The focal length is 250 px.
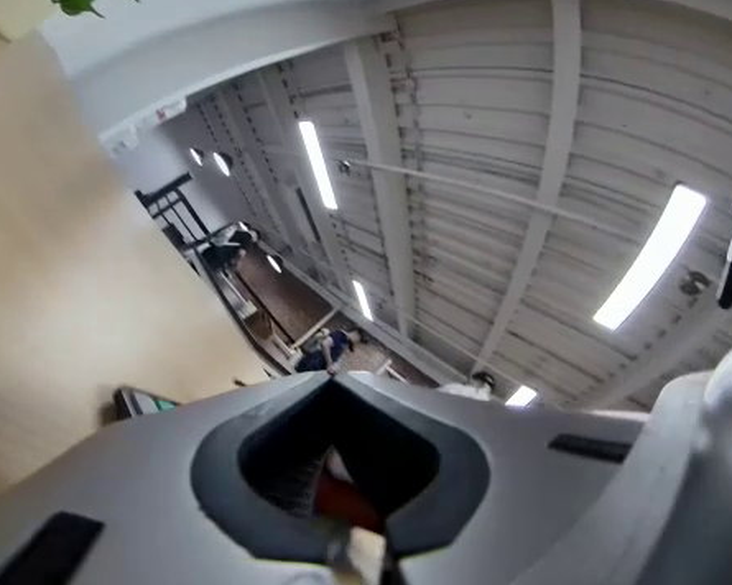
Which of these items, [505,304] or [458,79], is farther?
[505,304]

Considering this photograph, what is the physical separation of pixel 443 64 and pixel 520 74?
62.4 cm

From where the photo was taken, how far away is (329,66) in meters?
2.049

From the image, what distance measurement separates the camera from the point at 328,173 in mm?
2690

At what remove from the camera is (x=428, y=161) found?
92.00 inches

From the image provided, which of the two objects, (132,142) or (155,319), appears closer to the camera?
(155,319)

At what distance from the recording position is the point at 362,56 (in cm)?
150.7

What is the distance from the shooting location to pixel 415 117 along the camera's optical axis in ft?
6.614

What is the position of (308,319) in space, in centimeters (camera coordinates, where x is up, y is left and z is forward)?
(-57.1, 115.1, 498.3)

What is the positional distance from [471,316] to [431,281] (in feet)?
2.585

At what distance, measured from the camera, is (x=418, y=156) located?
235.9 centimetres

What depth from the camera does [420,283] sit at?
4089 mm

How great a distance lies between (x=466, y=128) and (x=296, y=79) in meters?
2.367

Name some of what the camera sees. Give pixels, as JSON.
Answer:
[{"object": "calculator", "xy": [147, 401]}]

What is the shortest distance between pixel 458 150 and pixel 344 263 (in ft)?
11.610

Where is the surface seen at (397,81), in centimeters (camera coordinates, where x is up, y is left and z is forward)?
(193.1, -36.0, 181.0)

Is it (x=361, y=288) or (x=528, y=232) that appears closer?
(x=528, y=232)

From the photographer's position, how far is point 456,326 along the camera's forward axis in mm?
4185
